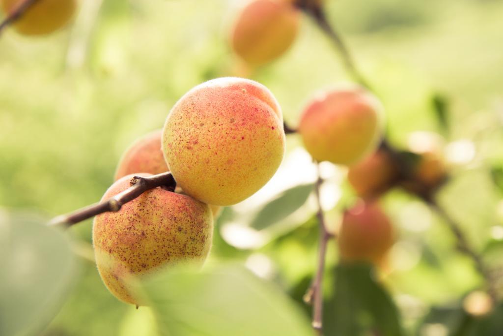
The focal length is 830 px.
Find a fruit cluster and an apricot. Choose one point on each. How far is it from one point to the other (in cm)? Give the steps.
Fruit cluster: at (203, 172), depth ≈ 28.7 cm
Apricot: at (149, 237), depth ≈ 27.8 cm
Difference in the image plane ≈ 2.8 cm
Depth difference = 28.7 − 27.8 = 0.9 cm
Total distance = √(difference in the image plane² + depth difference²) = √(2.8² + 0.9²) = 2.9 cm
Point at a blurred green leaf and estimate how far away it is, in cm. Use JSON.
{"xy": [281, 206], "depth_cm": 40.0}
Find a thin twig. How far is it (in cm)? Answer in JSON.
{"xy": [118, 198], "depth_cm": 27.1}
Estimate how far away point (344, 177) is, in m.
0.537
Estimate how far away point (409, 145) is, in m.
0.536
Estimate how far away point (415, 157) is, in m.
0.519
